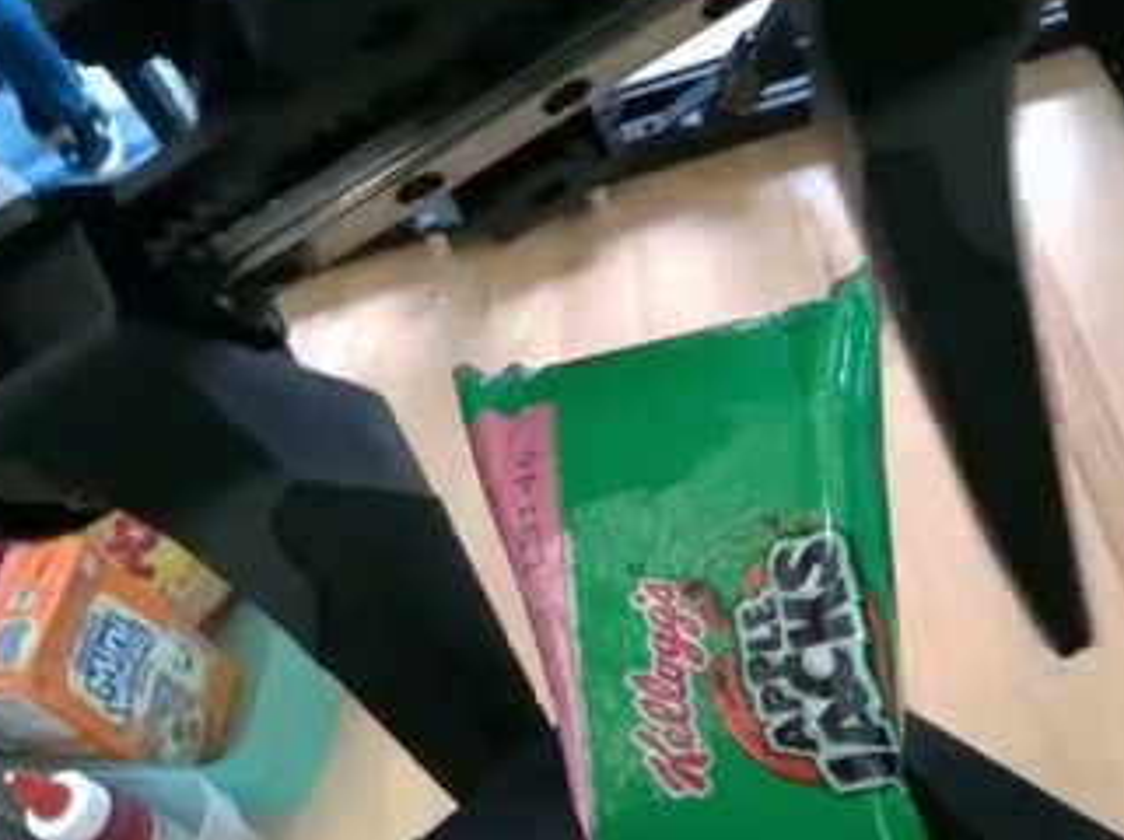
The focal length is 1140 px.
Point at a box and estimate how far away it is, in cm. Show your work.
Location: (85, 670)
Edges: (64, 753), (147, 587)
Apparent size = sqrt((147 - 64)^2 + (753 - 587)^2) = 186 px
Actual size ≈ 8.0 cm
Distance from the camera = focal length * actual size / apparent size = 1140 * 8.0 / 186 = 49.0 cm
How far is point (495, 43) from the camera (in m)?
0.127
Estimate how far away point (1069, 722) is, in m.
0.441
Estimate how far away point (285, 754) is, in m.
0.500
